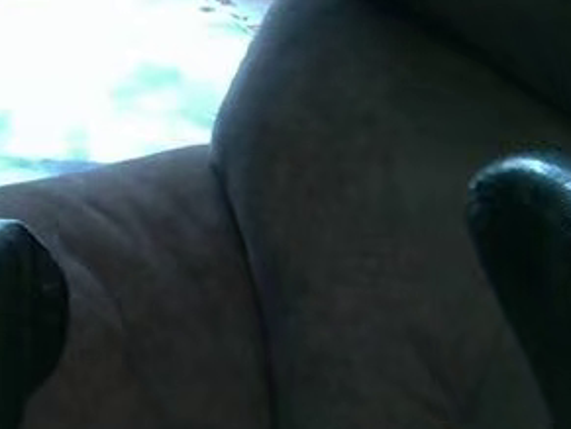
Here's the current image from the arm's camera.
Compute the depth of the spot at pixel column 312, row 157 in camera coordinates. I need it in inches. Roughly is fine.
21 in

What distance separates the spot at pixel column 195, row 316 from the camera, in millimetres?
527 mm

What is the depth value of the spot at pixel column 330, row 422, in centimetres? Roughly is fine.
53 cm

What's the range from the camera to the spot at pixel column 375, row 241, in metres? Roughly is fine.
0.51 m

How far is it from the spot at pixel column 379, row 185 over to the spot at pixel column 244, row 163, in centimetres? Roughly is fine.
11 cm

